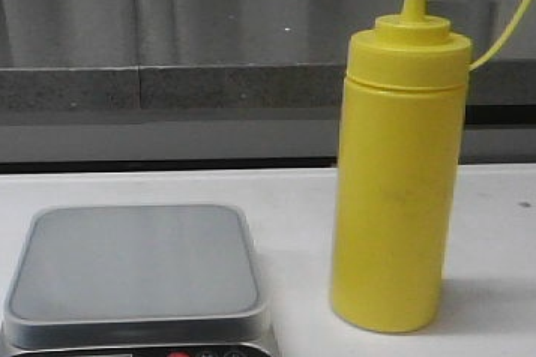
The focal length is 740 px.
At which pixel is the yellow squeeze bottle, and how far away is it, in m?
(407, 78), 0.368 m
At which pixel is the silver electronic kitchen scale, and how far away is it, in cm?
(134, 341), 37.8 cm
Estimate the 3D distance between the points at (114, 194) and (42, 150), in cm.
9.8
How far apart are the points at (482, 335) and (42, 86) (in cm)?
40.2
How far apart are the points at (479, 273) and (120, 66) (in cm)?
33.3
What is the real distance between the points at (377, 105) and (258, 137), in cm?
29.7
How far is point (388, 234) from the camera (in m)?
0.400
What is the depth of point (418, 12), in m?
0.381
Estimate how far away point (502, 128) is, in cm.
67.4
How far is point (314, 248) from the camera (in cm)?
51.7
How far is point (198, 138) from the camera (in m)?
0.673
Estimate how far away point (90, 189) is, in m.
0.625
